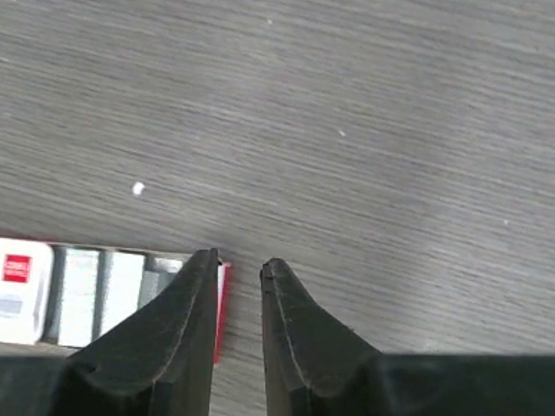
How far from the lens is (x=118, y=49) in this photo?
0.222 meters

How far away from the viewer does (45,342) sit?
0.202m

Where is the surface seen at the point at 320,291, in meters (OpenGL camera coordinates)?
(0.016, -0.032, -0.214)

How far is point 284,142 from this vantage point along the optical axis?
0.219 m

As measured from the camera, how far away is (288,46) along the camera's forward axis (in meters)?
0.222

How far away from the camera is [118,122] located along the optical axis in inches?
8.63

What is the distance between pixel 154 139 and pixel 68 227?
4.8 cm

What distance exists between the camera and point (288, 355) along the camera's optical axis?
0.272 ft

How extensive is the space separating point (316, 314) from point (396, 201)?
123 millimetres

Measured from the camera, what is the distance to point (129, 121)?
21.9 cm

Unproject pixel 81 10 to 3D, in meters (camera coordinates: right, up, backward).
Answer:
(-0.080, 0.080, -0.223)

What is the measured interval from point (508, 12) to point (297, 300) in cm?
17.2

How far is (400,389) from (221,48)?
0.670ft

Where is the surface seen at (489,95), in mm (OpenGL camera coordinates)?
(82, 44, -220)

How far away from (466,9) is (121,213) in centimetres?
15.8

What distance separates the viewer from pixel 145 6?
0.223 meters

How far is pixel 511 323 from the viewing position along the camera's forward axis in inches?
8.38

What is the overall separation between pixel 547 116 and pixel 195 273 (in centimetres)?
16.1
